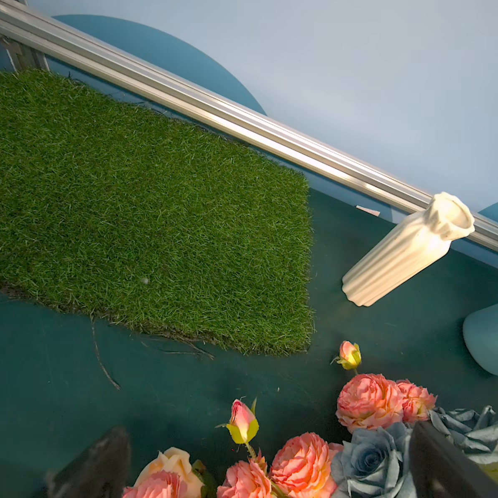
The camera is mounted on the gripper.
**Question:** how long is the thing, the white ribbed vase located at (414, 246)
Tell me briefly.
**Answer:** The longest side of the white ribbed vase located at (414, 246) is approximately 6.8in.

